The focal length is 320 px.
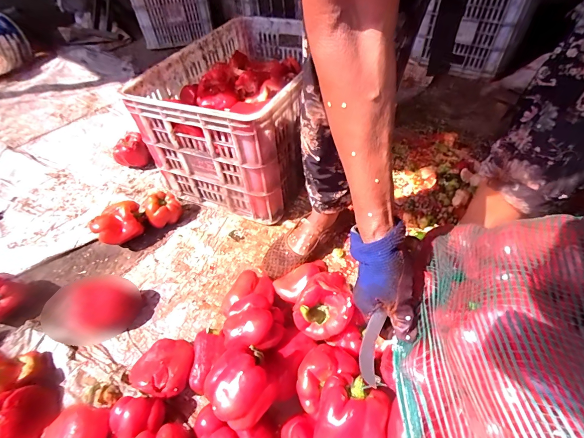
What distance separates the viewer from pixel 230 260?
71.6cm

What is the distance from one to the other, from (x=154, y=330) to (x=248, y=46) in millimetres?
864

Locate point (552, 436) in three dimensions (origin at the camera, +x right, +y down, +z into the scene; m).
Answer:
(0.178, 0.149, 0.218)

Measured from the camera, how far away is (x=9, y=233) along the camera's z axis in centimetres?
82.2

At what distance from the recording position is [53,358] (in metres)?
0.588

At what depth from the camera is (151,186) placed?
90.8cm

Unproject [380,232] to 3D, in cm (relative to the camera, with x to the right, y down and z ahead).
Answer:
(9.2, 1.4, 33.1)

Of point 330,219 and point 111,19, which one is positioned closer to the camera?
point 330,219

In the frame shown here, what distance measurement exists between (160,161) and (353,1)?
2.127ft

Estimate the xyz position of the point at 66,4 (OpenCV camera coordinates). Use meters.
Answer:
(-1.180, -1.123, 1.665)

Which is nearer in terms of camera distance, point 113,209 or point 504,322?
point 504,322

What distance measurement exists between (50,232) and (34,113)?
0.722m

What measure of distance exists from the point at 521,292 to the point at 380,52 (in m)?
0.236

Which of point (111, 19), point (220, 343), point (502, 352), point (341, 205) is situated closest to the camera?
point (502, 352)

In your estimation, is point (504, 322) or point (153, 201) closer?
point (504, 322)

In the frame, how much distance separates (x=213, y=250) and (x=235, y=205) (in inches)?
4.79

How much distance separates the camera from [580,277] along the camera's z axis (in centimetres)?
28.0

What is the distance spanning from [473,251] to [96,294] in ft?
2.351

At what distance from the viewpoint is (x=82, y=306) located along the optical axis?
670 mm

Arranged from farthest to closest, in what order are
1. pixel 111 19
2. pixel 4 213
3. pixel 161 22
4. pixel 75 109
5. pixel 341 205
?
pixel 111 19 → pixel 161 22 → pixel 75 109 → pixel 4 213 → pixel 341 205

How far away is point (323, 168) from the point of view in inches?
21.08

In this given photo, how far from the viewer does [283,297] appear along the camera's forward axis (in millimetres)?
592

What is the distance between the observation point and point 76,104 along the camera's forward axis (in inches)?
50.27
